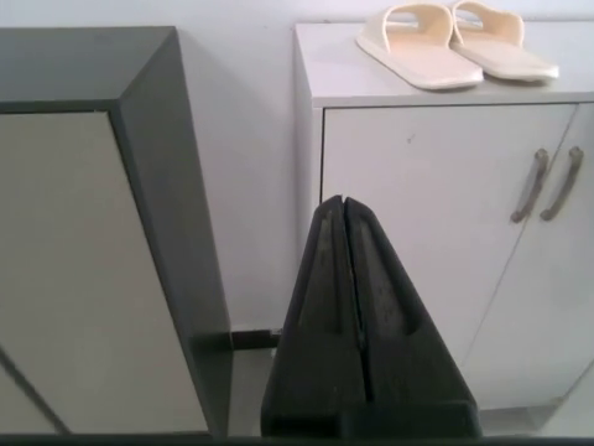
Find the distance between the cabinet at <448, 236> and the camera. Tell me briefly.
Around 50.6 centimeters.
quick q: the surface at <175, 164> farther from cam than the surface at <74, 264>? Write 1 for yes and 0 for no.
1
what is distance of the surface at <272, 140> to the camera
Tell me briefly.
Somewhere near 73.5 centimeters.
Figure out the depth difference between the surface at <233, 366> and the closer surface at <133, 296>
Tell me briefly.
Around 49.4 centimeters deeper.
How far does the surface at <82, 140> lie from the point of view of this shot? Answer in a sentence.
Its depth is about 38.3 centimeters.
